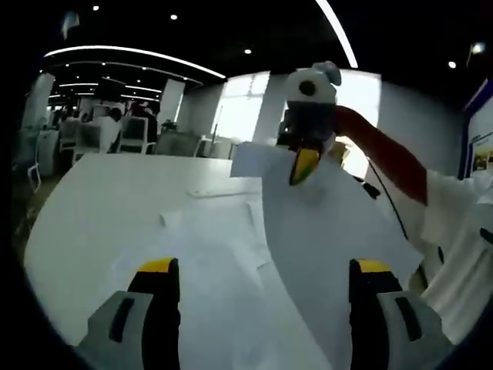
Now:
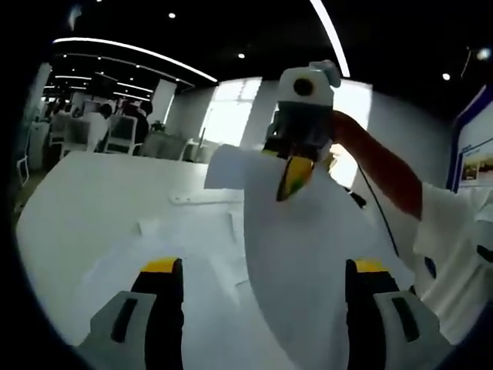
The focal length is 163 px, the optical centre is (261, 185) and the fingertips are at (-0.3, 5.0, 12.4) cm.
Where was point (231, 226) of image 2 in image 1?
[250, 215]
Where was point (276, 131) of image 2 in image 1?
[287, 127]
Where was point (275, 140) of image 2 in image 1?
[286, 135]
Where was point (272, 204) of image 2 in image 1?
[286, 189]
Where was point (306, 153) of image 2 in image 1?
[314, 145]
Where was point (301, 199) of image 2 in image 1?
[311, 185]
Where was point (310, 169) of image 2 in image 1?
[317, 160]
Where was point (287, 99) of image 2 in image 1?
[294, 99]
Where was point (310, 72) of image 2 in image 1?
[313, 74]
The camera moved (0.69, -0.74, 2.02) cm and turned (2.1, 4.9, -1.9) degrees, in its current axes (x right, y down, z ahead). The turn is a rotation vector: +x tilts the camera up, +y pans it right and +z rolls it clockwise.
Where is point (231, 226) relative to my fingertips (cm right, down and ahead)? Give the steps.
Match in image 1: (250, 215)
Lens distortion: small
With the camera's turn undone = (250, 215) rotated by (-2.1, -4.9, 1.9) degrees = (235, 221)
Shift in y = 221 - 226 = -5 px, too small to triangulate
Depth ≈ 37.5 cm
Right of the camera ≈ -7.1 cm
Down from the camera ≈ 9.7 cm
From the fingertips = (right, down, depth) - fingertips = (-7.1, 9.7, 37.5) - (-0.3, 5.0, 12.4) = (-6.8, 4.7, 25.1) cm
Would closing now pinch that exact spot? no
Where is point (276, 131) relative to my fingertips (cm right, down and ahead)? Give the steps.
Match in image 1: (287, 127)
Lens distortion: small
With the camera's turn undone = (287, 127) rotated by (-2.1, -4.9, 1.9) degrees = (274, 135)
Shift in y = 135 - 131 = 4 px, too small to triangulate
Depth ≈ 20.0 cm
Right of the camera ≈ 2.0 cm
Down from the camera ≈ -6.9 cm
From the fingertips = (right, down, depth) - fingertips = (2.0, -6.9, 20.0) - (-0.3, 5.0, 12.4) = (2.3, -11.9, 7.6) cm
Would closing now pinch that exact spot? no
